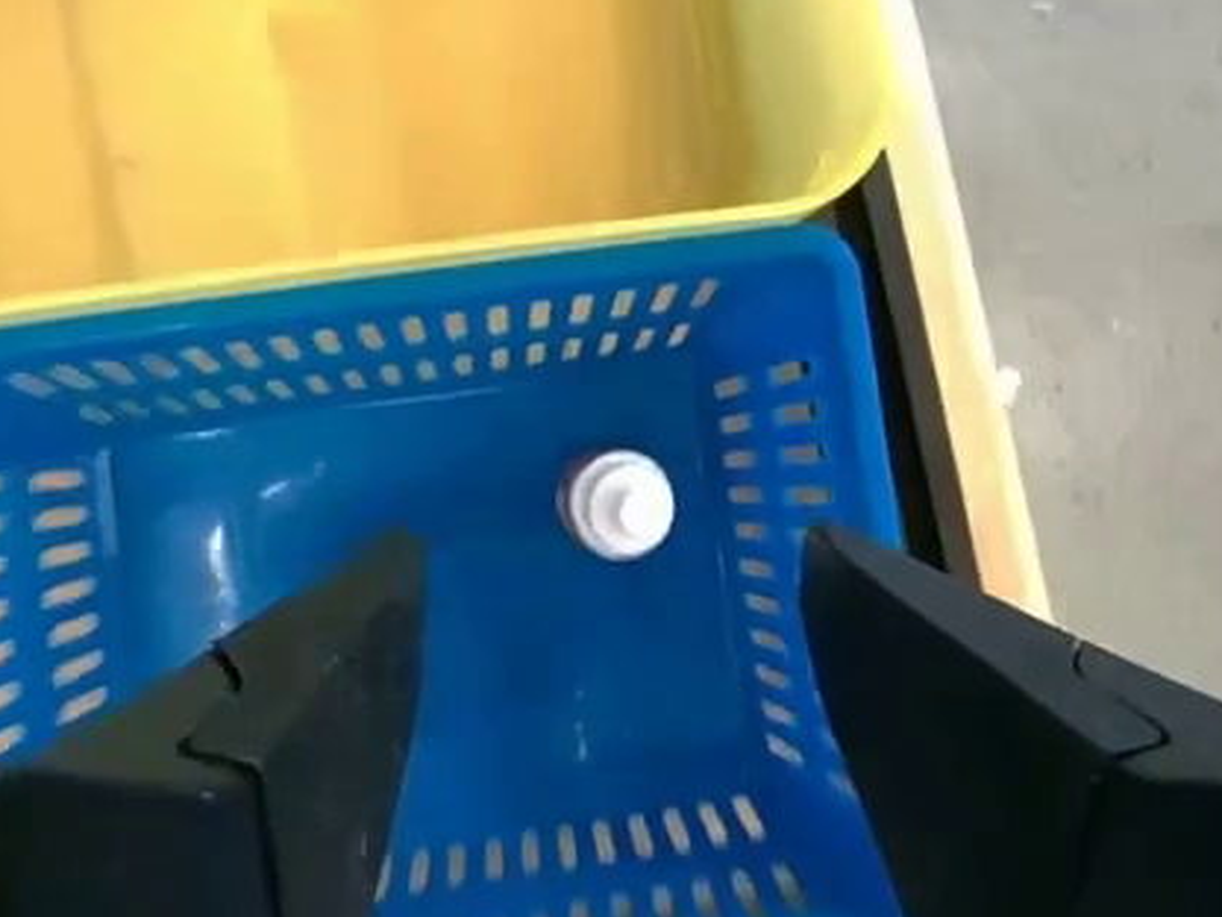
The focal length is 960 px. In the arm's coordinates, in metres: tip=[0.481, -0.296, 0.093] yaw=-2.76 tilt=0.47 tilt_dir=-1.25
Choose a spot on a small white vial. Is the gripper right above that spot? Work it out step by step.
Small white vial: at (618, 492)
Spot straight below the gripper: (597, 560)
Gap right in the picture ≈ 0.004 m
Gap up in the picture ≈ 0.012 m
Picture right, in the arm's axes = (cos(yaw), sin(yaw)) = (cos(-2.76), sin(-2.76)) = (-0.928, -0.372)
Picture up, in the arm's axes = (-sin(yaw), cos(yaw)) = (0.372, -0.928)
Move = gap right · picture right + gap up · picture up = 0.004 · (-0.928, -0.372) + 0.012 · (0.372, -0.928) = (0.001, -0.013) m
Target = tip + move = (0.481, -0.296) + (0.001, -0.013) = (0.482, -0.309) m
Length of the move = √(0.001² + (-0.013)²) = 0.013 m
Lined up (within 0.02 m)? 0.013 < 0.02, so yes
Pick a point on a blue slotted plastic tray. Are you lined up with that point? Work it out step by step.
Blue slotted plastic tray: at (133, 465)
Spot straight below the gripper: (597, 560)
Gap right in the picture ≈ -0.090 m
Gap up in the picture ≈ 0.017 m
Picture right, in the arm's axes = (cos(yaw), sin(yaw)) = (cos(-2.76), sin(-2.76)) = (-0.928, -0.372)
Picture up, in the arm's axes = (-sin(yaw), cos(yaw)) = (0.372, -0.928)
Move = gap right · picture right + gap up · picture up = -0.090 · (-0.928, -0.372) + 0.017 · (0.372, -0.928) = (0.090, 0.018) m
Target = tip + move = (0.481, -0.296) + (0.090, 0.018) = (0.571, -0.278) m
Length of the move = √(0.090² + 0.018²) = 0.092 m
Lined up (within 0.02 m)? 0.092 ≥ 0.02, so no
